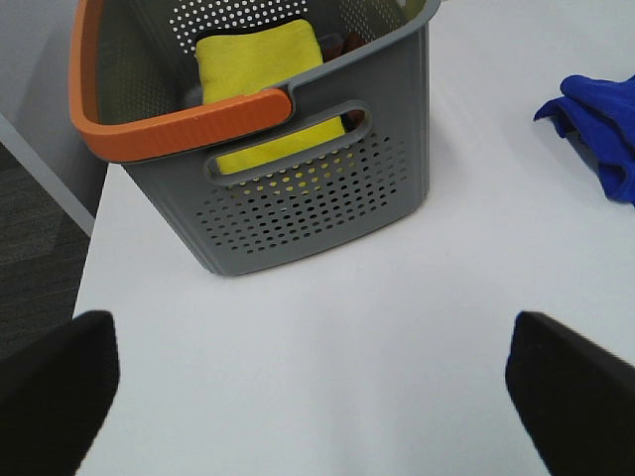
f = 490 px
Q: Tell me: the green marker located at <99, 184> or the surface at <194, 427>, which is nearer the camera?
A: Not visible.
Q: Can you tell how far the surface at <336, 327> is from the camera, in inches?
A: ~15.4 in.
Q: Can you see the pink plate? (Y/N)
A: N.
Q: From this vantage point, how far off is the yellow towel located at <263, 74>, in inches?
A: ~20.5 in.
